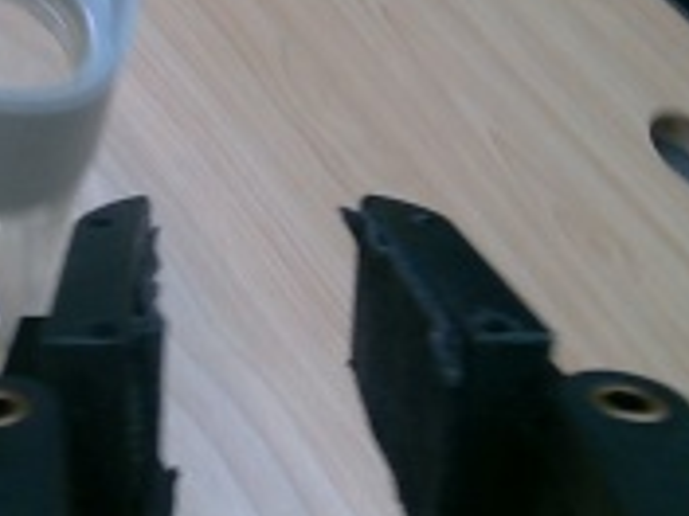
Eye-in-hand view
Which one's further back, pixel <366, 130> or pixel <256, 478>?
It's pixel <366, 130>.
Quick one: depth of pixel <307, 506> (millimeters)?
Somewhere near 240 mm.
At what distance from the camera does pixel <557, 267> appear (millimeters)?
The depth is 336 mm.
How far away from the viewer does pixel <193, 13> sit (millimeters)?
327 mm or so.
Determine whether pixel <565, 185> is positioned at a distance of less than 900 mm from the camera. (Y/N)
Y
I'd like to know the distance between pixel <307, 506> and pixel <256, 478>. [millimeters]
Just about 16 mm.
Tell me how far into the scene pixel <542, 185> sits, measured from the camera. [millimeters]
Roughly 357 mm.
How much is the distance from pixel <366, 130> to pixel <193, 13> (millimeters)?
They're about 82 mm apart.
